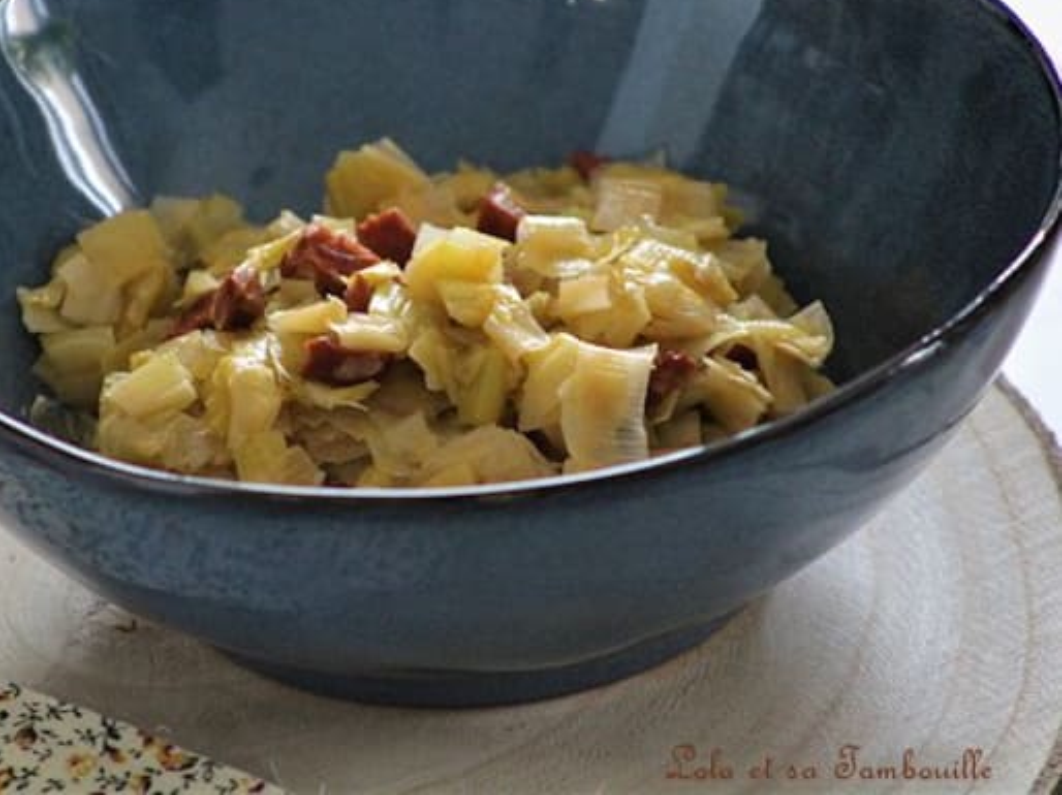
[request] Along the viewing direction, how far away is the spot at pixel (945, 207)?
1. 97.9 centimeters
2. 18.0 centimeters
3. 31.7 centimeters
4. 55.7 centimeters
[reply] 4. 55.7 centimeters
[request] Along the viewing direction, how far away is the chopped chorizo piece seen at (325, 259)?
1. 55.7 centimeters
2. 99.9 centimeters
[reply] 1. 55.7 centimeters
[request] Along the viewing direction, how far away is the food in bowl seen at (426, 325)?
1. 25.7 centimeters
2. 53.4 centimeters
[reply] 2. 53.4 centimeters
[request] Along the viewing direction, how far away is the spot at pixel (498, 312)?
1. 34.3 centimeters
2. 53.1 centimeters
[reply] 2. 53.1 centimeters
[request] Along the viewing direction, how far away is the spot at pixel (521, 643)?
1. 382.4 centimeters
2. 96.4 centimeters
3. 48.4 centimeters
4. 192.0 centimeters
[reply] 3. 48.4 centimeters
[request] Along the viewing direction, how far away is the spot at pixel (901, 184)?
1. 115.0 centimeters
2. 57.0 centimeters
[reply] 2. 57.0 centimeters
